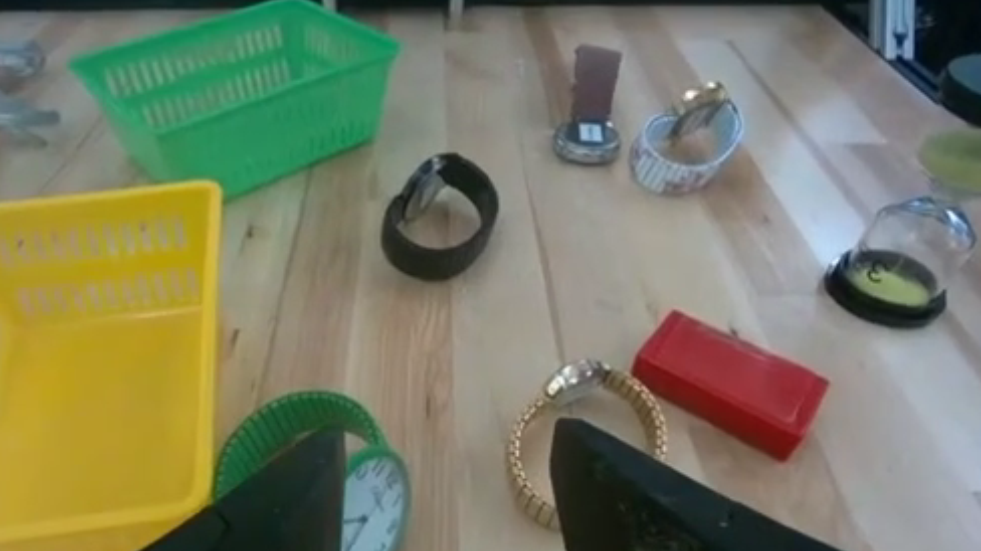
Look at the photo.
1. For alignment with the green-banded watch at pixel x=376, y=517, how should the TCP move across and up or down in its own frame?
1.6 centimetres to the left / 6.4 centimetres down
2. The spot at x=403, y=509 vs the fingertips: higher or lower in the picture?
lower
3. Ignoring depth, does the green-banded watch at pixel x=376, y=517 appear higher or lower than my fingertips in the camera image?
lower
